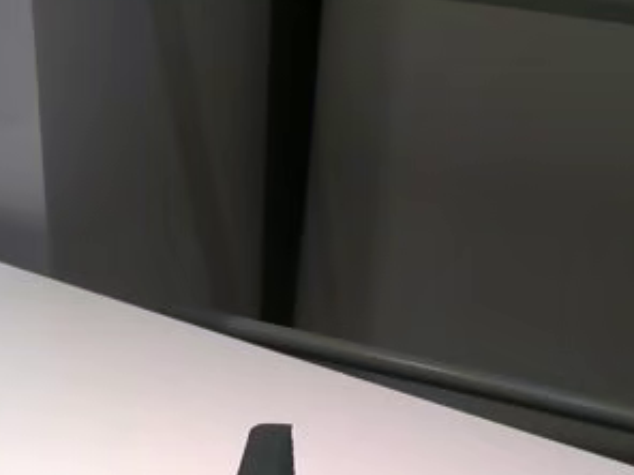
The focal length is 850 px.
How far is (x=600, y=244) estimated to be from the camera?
2.760 feet

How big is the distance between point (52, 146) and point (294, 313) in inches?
18.04

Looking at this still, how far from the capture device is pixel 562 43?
812 mm

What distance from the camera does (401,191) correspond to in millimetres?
920

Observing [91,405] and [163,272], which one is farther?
[163,272]

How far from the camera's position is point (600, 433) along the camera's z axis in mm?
722

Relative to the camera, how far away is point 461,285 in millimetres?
918

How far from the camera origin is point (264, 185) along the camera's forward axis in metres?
1.016

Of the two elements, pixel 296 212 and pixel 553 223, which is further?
pixel 296 212

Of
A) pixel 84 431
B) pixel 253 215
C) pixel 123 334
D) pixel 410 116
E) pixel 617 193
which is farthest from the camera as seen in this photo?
pixel 253 215

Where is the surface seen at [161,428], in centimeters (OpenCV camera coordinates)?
(-7.6, 9.4, 41.7)

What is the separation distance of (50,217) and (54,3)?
5.93 inches

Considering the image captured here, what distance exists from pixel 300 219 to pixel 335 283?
88 mm

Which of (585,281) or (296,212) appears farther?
(296,212)

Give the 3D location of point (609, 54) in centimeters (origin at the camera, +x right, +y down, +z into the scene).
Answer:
(27.6, -17.2, 79.5)

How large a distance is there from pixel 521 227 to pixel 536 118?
113 millimetres

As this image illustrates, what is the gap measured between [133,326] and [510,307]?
0.490 metres

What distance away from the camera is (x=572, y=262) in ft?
2.817

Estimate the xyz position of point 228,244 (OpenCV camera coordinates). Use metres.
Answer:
(-0.096, 0.010, 0.952)

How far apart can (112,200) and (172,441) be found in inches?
14.36

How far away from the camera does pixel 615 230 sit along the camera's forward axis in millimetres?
831

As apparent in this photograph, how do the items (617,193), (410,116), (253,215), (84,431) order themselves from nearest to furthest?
(84,431) → (617,193) → (410,116) → (253,215)

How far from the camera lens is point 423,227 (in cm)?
92.1
